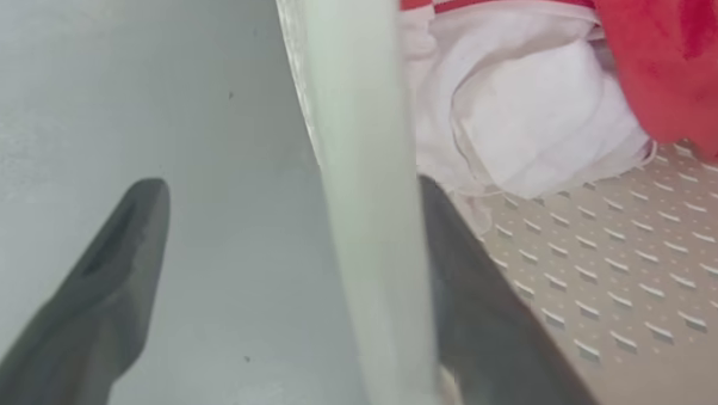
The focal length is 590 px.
Judging by eye, pixel 183,267 is 9.9 inches from the camera.
Looking through the camera, pixel 228,8 is about 8.5 inches away.
Pixel 49,123 lies at a distance from pixel 228,25 of about 3.1 inches.
From where the picture was taken, pixel 228,25 is about 8.6 inches away.
In camera coordinates, pixel 637,228 has a depth of 9.8 inches.
The range from the camera to pixel 49,123 is 8.5 inches.
A straight line from pixel 205,172 to pixel 637,228 would be 7.0 inches long.
